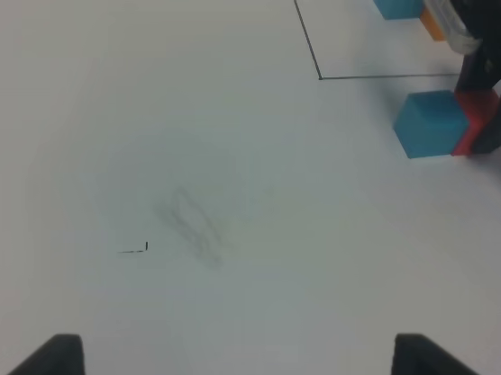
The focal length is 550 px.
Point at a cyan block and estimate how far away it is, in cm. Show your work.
Pixel: (431, 125)
Endpoints: (394, 127), (468, 120)
Apparent size = sqrt((468 - 394)**2 + (127 - 120)**2) = 74 px
Actual size ~ 5.8 cm
Depth = focal length * actual size / apparent size = 550 * 5.8 / 74 = 43.1 cm
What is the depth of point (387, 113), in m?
0.483
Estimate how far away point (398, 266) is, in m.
0.394
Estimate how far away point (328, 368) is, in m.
0.348
